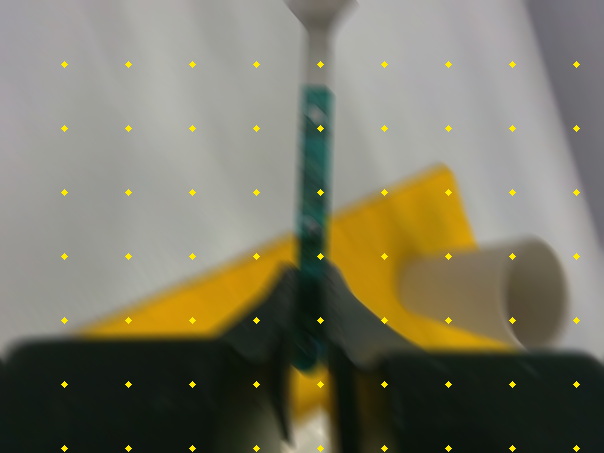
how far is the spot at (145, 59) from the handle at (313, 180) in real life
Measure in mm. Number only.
216

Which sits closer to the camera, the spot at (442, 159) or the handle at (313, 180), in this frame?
handle at (313, 180)

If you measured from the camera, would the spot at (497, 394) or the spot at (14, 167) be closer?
spot at (497, 394)

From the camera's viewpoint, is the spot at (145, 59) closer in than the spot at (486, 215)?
yes

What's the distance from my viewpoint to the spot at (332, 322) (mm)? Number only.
89

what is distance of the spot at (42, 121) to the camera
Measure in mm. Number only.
246

